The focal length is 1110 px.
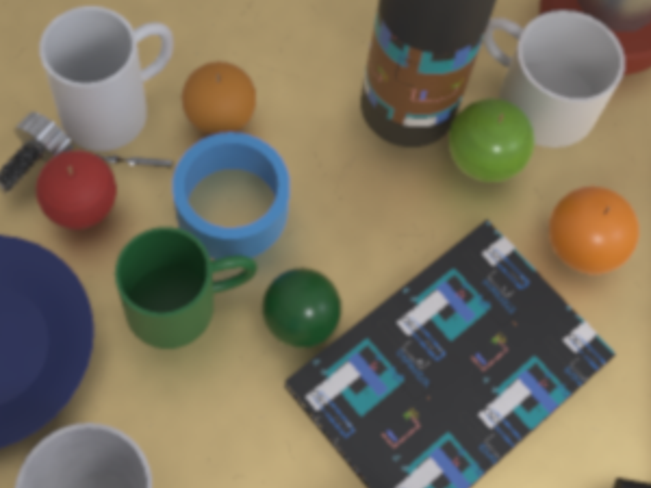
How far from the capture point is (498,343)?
0.891m

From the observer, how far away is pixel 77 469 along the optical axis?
82.6cm

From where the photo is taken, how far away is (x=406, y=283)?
0.906 m

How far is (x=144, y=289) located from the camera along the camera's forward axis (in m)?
0.902

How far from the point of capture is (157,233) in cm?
84.5

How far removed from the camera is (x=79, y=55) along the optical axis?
0.932m

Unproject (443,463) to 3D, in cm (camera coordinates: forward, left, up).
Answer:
(85.3, -8.9, -16.4)

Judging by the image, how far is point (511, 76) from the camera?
94.8 centimetres

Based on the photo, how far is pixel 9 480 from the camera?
0.843m

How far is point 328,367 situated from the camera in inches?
34.44

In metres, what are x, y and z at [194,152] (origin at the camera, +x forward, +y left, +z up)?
(0.902, 0.108, 0.075)
